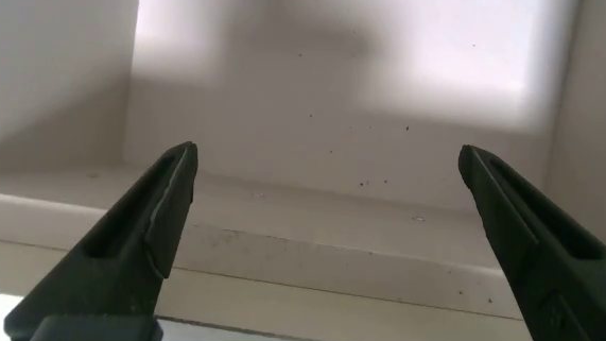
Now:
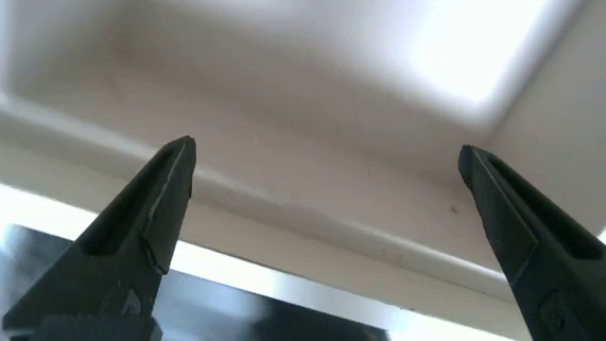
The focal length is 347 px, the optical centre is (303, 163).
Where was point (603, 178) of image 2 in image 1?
out of view
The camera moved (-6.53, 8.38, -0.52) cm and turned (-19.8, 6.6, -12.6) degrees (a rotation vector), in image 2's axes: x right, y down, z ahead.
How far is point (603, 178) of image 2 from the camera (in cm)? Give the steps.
Same point in image 1: out of view, so can't triangulate
Depth ≈ 20.6 cm
